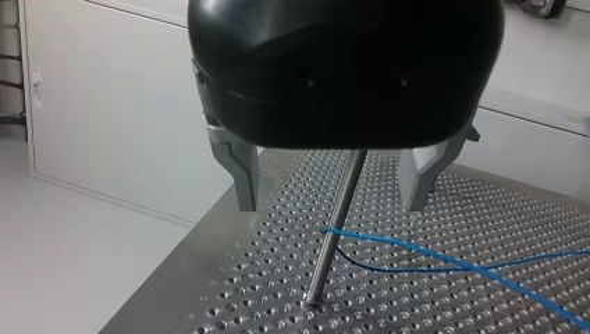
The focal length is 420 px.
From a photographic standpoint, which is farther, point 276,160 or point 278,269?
point 276,160

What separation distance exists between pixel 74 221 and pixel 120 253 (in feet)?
0.744

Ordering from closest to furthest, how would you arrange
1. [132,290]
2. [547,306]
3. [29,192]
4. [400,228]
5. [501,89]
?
[547,306] → [400,228] → [132,290] → [501,89] → [29,192]

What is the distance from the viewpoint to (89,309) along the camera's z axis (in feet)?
3.775

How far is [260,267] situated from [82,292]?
101.9 centimetres

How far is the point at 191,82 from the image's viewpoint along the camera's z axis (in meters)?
1.314

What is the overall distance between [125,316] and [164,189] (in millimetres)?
1266

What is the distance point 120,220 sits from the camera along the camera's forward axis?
1.513 meters

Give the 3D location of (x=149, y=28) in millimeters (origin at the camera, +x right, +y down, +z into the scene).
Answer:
(-449, -454, 1270)

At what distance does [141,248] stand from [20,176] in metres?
0.616

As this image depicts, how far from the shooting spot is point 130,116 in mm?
1416

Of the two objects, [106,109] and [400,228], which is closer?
[400,228]

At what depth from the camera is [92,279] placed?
1247 mm

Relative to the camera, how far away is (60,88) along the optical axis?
143.1 cm

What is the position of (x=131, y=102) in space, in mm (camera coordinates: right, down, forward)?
(-552, -256, 1392)

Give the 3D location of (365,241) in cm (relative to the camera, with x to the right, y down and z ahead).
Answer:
(7.2, 6.8, 46.7)

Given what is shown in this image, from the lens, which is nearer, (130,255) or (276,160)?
(276,160)

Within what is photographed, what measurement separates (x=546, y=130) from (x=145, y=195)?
4.275 ft

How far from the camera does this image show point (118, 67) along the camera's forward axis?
134.7 centimetres

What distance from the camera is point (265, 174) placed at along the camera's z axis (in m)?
0.559

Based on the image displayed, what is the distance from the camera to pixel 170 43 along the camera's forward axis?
127.5 centimetres

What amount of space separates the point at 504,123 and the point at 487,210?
2.093ft

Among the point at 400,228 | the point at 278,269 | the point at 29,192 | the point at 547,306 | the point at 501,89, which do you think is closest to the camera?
the point at 278,269
